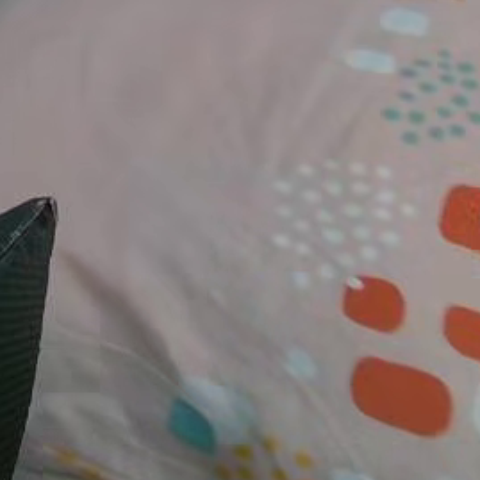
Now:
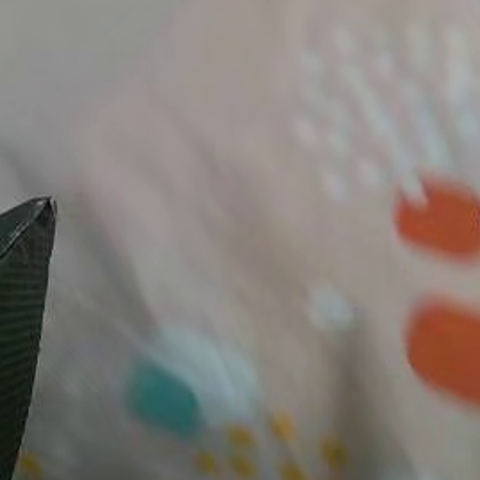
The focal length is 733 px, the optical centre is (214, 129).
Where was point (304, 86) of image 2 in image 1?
[279, 205]
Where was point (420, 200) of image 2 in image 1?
[358, 290]
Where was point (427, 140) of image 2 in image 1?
[364, 246]
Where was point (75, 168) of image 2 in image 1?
[118, 266]
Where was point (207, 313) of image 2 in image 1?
[218, 370]
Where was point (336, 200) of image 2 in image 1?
[304, 291]
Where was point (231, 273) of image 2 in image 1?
[234, 342]
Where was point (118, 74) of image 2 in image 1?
[144, 193]
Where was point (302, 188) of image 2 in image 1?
[280, 282]
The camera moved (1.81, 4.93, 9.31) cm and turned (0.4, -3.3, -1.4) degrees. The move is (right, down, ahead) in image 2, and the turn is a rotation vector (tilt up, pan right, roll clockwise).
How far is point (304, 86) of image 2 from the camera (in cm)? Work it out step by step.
Same point in image 1: (279, 205)
Lens distortion: small
With the camera's turn undone = (279, 205) rotated by (-0.4, 3.3, 1.4) degrees = (320, 213)
Shift in y = 213 − 86 = 127 px
Pixels from centre = 213 − 129 = 84 px
Depth = (focal length × move down − pixels from centre × move ahead) / shift = (733 × 4.93 − 84 × 9.31) / 127 = (3613.69 − 782.04) / 127 = 2831.65 / 127 = 22.3 cm
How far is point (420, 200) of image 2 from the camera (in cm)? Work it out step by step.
Same point in image 1: (358, 290)
Lens distortion: small
With the camera's turn undone = (358, 290) rotated by (-0.4, 3.3, 1.4) degrees = (399, 302)
Shift in y = 302 − 200 = 102 px
Pixels from centre = 302 − 129 = 173 px
Depth = (focal length × move down − pixels from centre × move ahead) / shift = (733 × 4.93 − 173 × 9.31) / 102 = (3613.69 − 1610.63) / 102 = 2003.06 / 102 = 19.6 cm
